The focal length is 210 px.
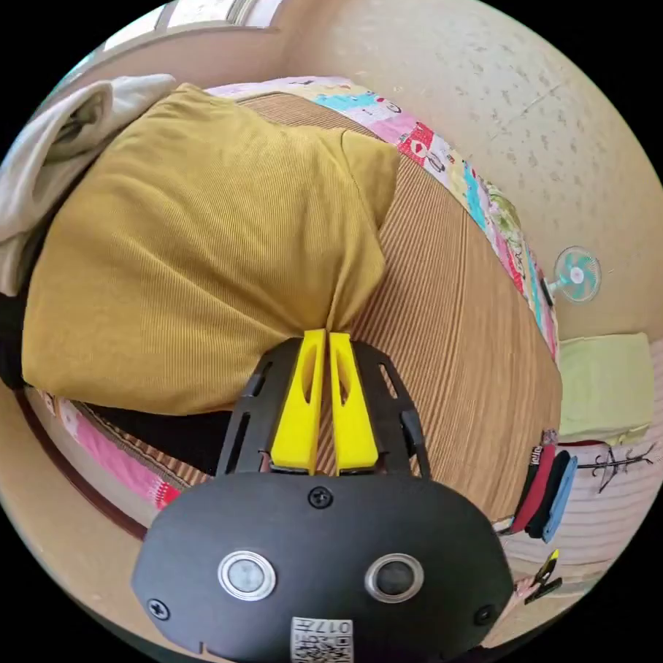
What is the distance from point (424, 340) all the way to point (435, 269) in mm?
146

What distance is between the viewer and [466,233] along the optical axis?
45.8 centimetres

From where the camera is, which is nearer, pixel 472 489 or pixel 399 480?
pixel 399 480

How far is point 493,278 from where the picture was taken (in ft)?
1.600

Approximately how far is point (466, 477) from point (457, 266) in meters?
0.414

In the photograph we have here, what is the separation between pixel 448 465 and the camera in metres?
0.243

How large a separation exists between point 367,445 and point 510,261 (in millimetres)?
1052

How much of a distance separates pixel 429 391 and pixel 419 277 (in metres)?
0.176

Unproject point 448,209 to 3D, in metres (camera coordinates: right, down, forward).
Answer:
(0.314, -0.330, 0.446)

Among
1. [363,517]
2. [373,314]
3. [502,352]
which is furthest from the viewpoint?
[502,352]

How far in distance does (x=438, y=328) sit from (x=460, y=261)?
0.702ft

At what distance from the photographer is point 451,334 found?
31.2 cm

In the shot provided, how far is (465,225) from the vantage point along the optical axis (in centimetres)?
47.2

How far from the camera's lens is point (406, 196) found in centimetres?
36.4

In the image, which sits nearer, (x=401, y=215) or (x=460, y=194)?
(x=401, y=215)

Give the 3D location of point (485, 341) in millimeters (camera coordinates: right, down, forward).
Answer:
(335, 20, 374)

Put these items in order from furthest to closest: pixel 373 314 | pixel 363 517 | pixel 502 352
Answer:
1. pixel 502 352
2. pixel 373 314
3. pixel 363 517

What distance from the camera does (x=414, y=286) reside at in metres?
0.294

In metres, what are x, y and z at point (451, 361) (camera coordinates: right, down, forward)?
(0.193, 0.047, 0.297)

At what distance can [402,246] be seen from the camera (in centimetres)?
30.8

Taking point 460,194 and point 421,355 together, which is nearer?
point 421,355

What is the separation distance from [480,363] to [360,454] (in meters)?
0.401

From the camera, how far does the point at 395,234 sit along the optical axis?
30.9 centimetres
